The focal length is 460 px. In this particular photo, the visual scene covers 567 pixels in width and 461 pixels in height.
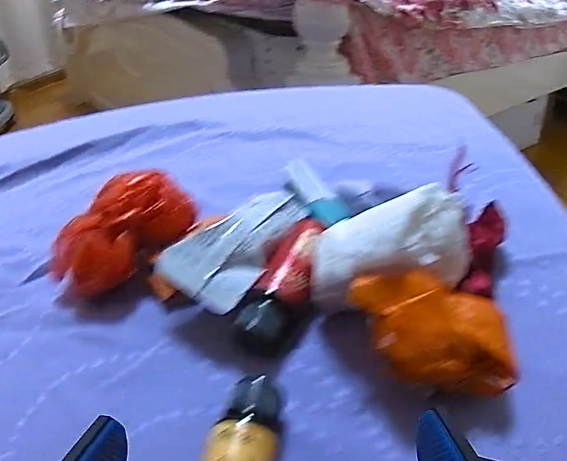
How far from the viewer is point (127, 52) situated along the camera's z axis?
1.418 meters

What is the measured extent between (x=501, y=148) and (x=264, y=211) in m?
0.203

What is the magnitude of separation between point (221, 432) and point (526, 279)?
0.545ft

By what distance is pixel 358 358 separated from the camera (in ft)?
0.592

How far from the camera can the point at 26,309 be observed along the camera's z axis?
0.692ft

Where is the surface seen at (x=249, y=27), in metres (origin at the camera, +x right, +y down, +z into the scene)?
(-0.058, -0.377, 0.793)

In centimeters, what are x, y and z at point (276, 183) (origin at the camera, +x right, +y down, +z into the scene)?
(-0.4, -3.0, 28.9)

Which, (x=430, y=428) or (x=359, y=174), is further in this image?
(x=359, y=174)

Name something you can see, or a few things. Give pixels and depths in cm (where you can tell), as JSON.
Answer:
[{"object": "red-orange net", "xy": [121, 231]}, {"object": "black cap", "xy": [255, 400], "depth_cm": 14.6}, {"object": "white crumpled wrapper", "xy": [396, 239], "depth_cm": 15.8}, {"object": "orange bag", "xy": [437, 333], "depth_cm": 14.5}]

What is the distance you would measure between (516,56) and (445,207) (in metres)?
1.284

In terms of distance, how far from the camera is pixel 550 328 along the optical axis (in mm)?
184

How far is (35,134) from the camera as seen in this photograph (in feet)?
1.287

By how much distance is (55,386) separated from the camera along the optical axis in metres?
0.174

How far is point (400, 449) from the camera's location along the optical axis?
147 millimetres

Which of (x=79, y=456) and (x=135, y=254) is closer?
(x=79, y=456)

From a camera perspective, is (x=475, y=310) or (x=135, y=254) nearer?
(x=475, y=310)

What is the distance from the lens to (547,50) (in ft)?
4.196

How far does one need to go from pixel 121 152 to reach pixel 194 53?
0.787 meters
